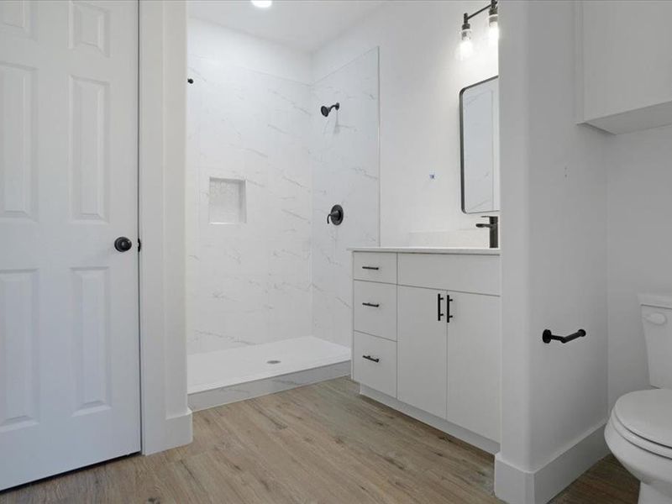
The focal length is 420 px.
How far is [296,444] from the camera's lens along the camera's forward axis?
1.92 m

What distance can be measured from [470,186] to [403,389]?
3.99 feet

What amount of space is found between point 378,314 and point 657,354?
1230 mm

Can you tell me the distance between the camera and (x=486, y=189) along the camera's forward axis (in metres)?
2.35

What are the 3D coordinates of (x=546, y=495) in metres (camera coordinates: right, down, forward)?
(0.75, 0.87, 1.49)

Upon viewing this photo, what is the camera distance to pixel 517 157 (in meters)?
1.45

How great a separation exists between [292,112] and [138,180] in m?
2.21

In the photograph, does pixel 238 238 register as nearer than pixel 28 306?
No

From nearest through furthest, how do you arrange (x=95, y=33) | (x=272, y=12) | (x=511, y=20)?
(x=511, y=20), (x=95, y=33), (x=272, y=12)

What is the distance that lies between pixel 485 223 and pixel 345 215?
1.31m

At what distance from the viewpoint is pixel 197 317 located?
3.29 meters

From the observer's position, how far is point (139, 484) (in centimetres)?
161

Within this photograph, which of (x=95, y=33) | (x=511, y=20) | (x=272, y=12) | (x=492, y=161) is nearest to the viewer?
(x=511, y=20)

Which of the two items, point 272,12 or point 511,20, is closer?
point 511,20

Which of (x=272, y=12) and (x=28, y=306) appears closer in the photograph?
(x=28, y=306)

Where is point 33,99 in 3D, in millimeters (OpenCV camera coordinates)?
(-1156, -582, 1593)

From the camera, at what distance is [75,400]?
1.68 meters

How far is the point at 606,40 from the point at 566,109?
286mm

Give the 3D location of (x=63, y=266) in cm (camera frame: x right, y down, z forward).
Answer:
(-108, 6, 165)

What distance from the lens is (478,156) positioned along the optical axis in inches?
94.3

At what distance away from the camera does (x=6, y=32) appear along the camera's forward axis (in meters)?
1.54

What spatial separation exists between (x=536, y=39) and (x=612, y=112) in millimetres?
419

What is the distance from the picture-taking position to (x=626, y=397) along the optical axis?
4.63 feet
